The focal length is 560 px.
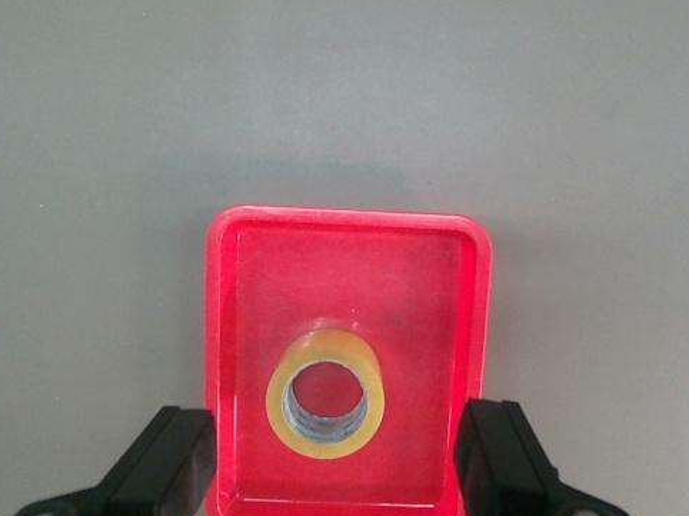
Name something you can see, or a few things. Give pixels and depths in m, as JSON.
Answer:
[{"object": "tape", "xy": [326, 390], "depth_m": 0.565}, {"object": "red tray", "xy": [232, 325], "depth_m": 0.547}]

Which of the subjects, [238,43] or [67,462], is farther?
[67,462]

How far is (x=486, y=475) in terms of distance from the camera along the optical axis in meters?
0.144

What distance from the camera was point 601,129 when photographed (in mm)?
513

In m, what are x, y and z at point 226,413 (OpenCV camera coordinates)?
(-0.115, 0.153, 0.555)

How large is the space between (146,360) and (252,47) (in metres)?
0.325

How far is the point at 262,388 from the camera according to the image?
1.859 feet

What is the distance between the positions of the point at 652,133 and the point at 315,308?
0.369m

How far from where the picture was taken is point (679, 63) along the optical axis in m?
0.499

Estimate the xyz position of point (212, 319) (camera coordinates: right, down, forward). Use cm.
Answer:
(-12.2, 5.7, 52.4)

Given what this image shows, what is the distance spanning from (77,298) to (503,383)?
0.435 metres

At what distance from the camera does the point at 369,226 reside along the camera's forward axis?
521 mm

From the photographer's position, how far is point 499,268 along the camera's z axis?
53.9 cm

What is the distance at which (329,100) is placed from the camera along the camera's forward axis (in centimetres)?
52.0

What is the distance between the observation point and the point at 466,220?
1.655ft

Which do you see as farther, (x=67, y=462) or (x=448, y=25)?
(x=67, y=462)

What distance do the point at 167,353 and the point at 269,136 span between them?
24.0cm
